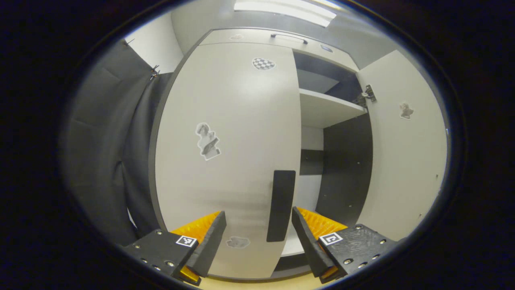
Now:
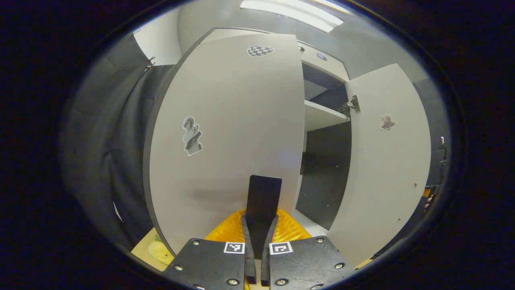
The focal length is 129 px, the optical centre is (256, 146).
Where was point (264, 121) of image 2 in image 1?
[278, 125]
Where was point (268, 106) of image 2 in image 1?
[280, 112]
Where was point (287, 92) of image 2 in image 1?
[295, 97]
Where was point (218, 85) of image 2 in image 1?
[234, 96]
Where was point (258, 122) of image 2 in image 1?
[273, 127]
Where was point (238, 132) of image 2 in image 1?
[257, 136]
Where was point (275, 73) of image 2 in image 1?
[283, 80]
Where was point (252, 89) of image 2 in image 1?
[264, 98]
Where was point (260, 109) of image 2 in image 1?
[274, 115]
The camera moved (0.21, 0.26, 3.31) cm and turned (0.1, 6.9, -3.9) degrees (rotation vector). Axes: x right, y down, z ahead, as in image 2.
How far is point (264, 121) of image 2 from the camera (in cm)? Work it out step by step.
In image 1: (278, 125)
Lens distortion: small
Without the rotation = (278, 125) rotated by (-0.1, -6.9, 3.9) degrees = (264, 127)
Shift in y = 127 − 121 = 6 px, too small to triangulate
Depth by eye ≈ 17.4 cm
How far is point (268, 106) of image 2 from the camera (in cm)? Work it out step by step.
In image 1: (280, 112)
Lens distortion: too large to triangulate
Depth by eye ≈ 17.7 cm
